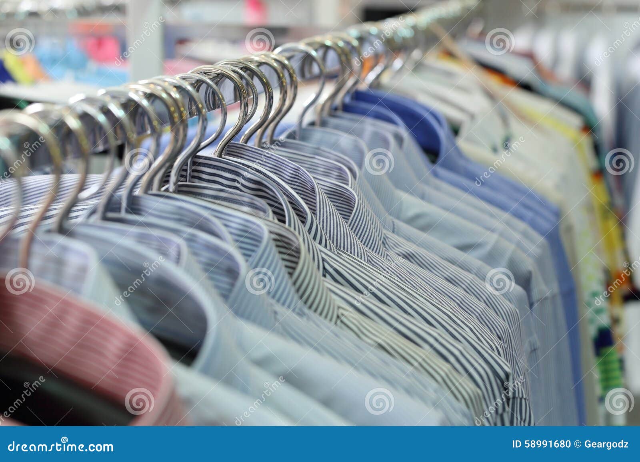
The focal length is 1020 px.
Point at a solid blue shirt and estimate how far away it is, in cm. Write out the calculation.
Position in the image: (486, 192)
Edge pixels: (374, 90), (584, 422)
Size in the image = sqrt((584 - 374)**2 + (422 - 90)**2) = 393 px
Physical size ~ 45.5 cm
Depth = focal length * physical size / size in the image = 1020 * 45.5 / 393 = 118.1 cm
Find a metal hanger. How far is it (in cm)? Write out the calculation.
Position in the image: (81, 141)
Edge pixels: (59, 105), (61, 232)
Size in the image = sqrt((61 - 59)**2 + (232 - 105)**2) = 127 px
Physical size ~ 8.6 cm
Depth = focal length * physical size / size in the image = 1020 * 8.6 / 127 = 69.1 cm
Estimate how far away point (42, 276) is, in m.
0.695
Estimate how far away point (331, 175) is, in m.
0.962
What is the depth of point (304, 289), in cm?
77.7
